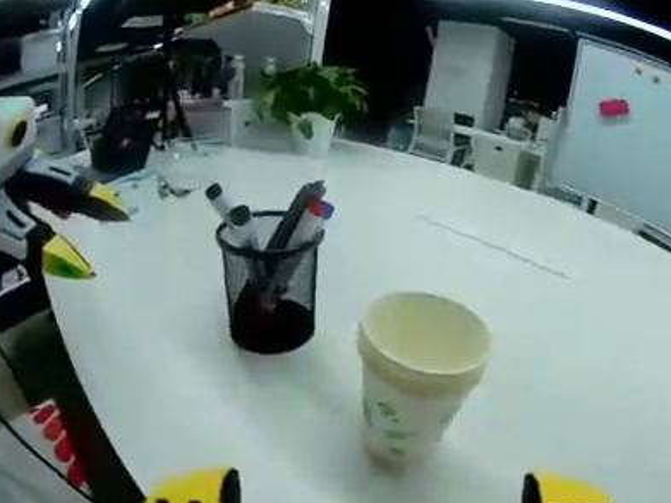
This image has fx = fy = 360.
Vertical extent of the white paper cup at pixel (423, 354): 97 mm.
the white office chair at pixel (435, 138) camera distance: 3304 mm.
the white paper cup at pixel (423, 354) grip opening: 61 mm.
